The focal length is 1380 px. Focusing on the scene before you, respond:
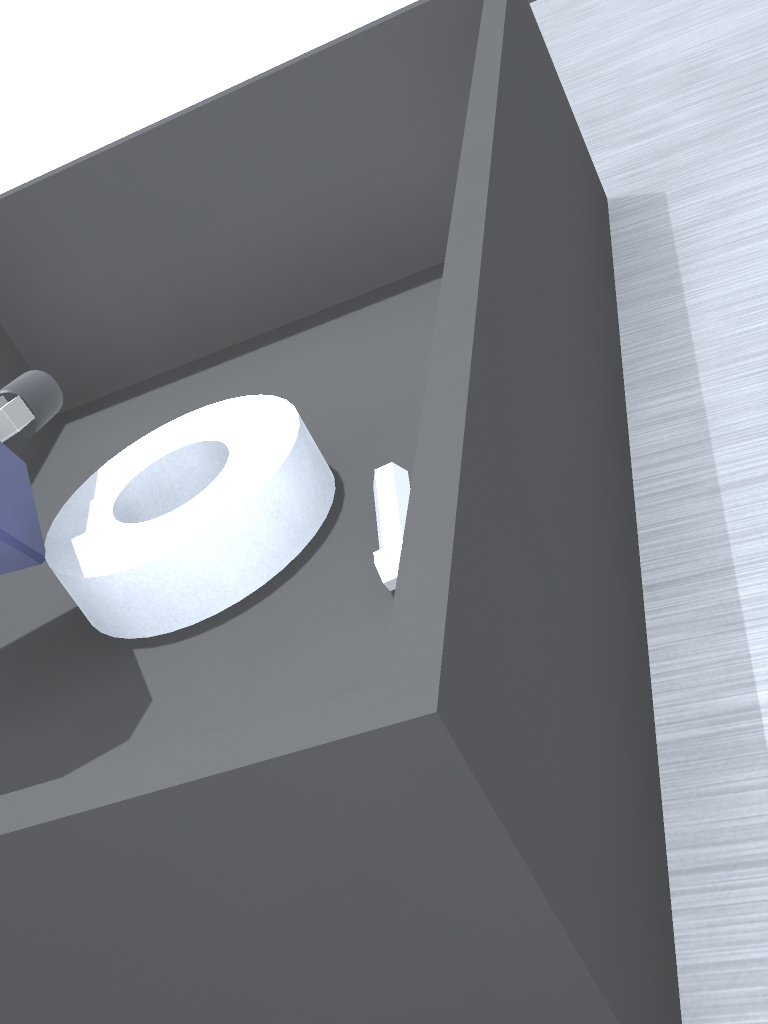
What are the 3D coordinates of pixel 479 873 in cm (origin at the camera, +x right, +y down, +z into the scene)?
(1.0, 3.7, 14.1)

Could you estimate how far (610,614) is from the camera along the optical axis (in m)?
0.219

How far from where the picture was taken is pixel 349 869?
0.142 m

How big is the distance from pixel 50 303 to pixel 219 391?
0.227ft

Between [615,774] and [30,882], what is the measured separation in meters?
0.080

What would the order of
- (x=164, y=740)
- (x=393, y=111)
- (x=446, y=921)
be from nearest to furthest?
(x=446, y=921), (x=164, y=740), (x=393, y=111)

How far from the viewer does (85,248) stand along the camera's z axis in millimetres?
429

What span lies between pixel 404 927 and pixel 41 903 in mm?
40

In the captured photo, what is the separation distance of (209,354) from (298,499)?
14.4cm

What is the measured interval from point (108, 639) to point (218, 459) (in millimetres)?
53

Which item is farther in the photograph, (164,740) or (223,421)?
(223,421)

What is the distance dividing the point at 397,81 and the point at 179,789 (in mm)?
294

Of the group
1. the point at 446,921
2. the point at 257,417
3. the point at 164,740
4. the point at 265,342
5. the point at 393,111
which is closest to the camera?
the point at 446,921

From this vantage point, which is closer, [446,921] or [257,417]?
[446,921]

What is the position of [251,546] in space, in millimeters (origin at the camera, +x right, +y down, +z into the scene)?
(-30, 8, 308)

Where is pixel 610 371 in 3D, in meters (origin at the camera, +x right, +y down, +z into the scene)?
(0.050, -0.031, 0.304)

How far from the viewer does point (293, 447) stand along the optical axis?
31.7cm

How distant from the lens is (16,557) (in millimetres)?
315

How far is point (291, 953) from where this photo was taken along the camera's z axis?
0.151m

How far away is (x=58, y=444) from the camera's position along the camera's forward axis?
44.2 cm

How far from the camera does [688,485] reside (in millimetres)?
274

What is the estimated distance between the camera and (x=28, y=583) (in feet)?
1.208
